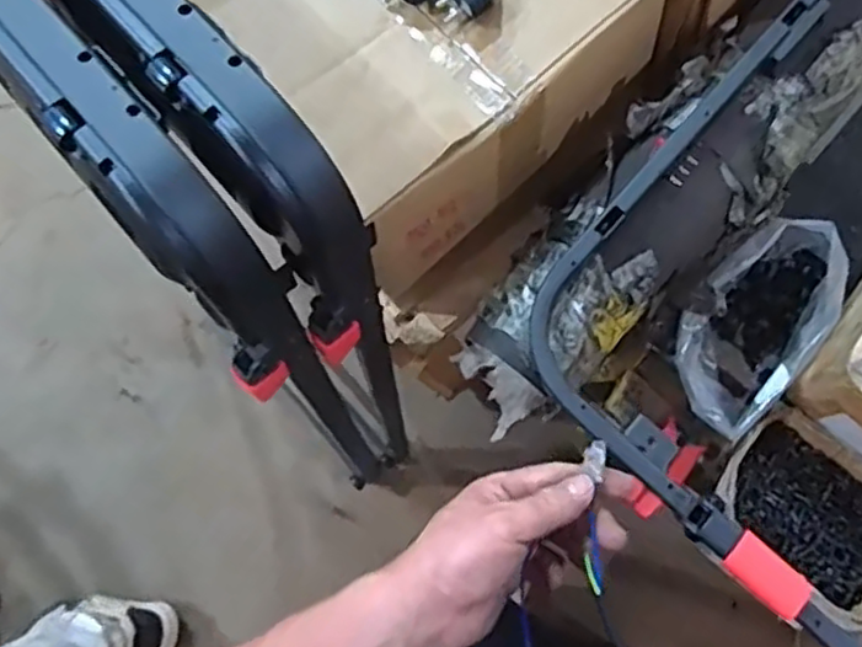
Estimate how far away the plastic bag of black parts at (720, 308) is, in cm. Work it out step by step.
Edges: (835, 226), (689, 406)
True span ≈ 22.1 cm
Span in pixels = √((835 - 689)² + (406 - 226)²) = 232 px
Focal length ≈ 790 px
Distance from the camera = focal length × true span / span in pixels = 790 × 22.1 / 232 = 75.3 cm
